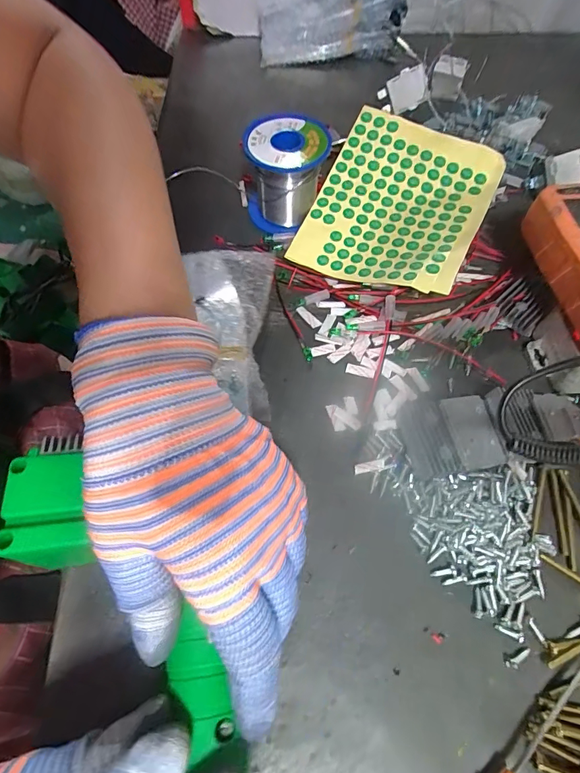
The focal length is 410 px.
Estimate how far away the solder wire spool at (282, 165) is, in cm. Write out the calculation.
Endpoints: (286, 113), (286, 232)
True size ~ 9.5 cm
Apparent size = 232 - 113 = 119 px
Depth = focal length * true size / apparent size = 410 * 9.5 / 119 = 32.7 cm
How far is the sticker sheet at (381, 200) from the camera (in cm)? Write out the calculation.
Endpoints: (432, 129), (360, 283)
True size ~ 13.7 cm
Apparent size = sqrt((432 - 360)**2 + (283 - 129)**2) = 170 px
Depth = focal length * true size / apparent size = 410 * 13.7 / 170 = 33.0 cm
